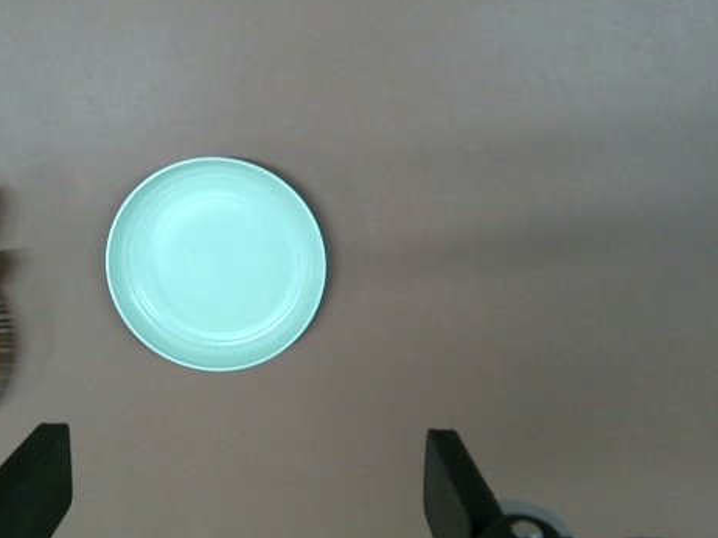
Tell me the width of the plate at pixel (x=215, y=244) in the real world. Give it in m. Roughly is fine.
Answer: 0.20 metres
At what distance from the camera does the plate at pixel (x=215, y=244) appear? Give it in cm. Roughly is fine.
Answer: 56 centimetres
